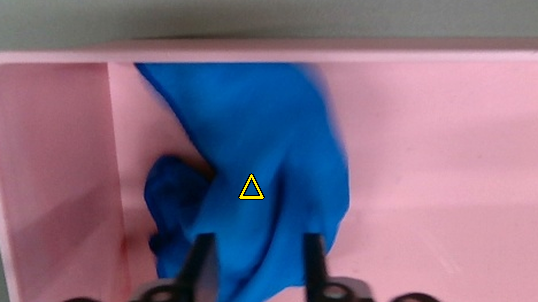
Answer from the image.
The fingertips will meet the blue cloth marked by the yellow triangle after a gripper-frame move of 1 cm to the left, 1 cm up and 6 cm forward.
